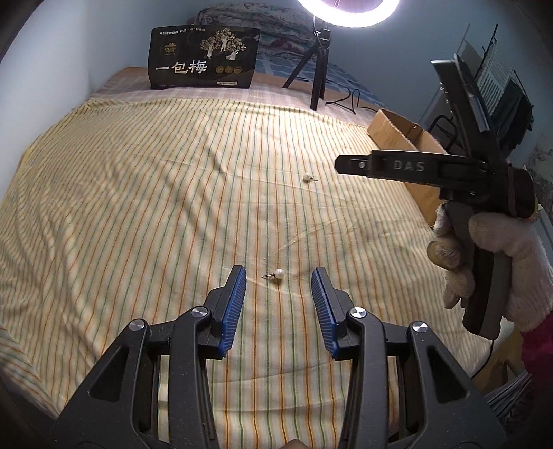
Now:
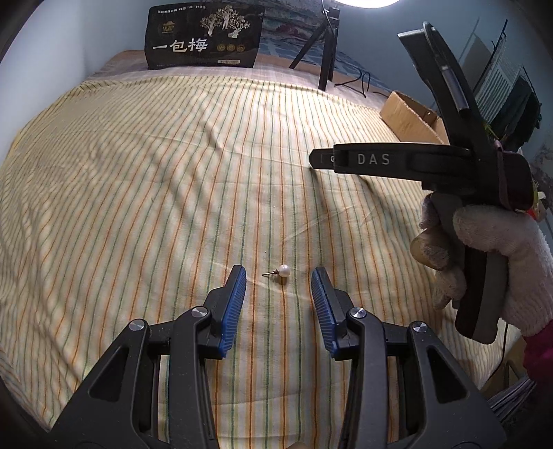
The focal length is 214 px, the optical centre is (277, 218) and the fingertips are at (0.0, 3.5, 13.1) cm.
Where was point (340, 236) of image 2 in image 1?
[325, 245]
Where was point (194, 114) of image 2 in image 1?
[199, 139]
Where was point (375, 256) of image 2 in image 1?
[356, 262]
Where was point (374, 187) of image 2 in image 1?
[357, 202]
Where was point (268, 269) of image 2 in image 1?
[266, 272]
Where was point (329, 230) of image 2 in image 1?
[316, 240]
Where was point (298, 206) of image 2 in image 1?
[290, 221]
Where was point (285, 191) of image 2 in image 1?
[279, 209]
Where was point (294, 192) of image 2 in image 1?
[287, 209]
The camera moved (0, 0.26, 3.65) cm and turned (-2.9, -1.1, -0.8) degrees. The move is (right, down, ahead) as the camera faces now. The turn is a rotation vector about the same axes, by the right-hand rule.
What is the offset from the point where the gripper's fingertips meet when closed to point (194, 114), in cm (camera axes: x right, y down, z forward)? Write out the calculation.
Match in image 1: (199, 139)
Lens distortion: too large to triangulate
Depth by eye ~ 21.2 cm
Right of the camera ~ -9.5 cm
Down from the camera ~ -11.9 cm
Offset = (right, down, depth) - fingertips = (-9.5, -11.9, 21.2) - (0.0, 3.5, 13.1) = (-9.5, -15.4, 8.1) cm
If I closed now, would that point be between the fingertips? no
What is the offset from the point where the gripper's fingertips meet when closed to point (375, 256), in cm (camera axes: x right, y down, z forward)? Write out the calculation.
Match in image 1: (356, 262)
Lens distortion: too large to triangulate
Depth by eye ~ 15.8 cm
Right of the camera ~ 8.0 cm
Down from the camera ~ 3.1 cm
Offset = (right, down, depth) - fingertips = (8.0, 3.1, 15.8) - (0.0, 3.5, 13.1) = (8.0, -0.4, 2.7) cm
If I closed now, would that point be between the fingertips? no
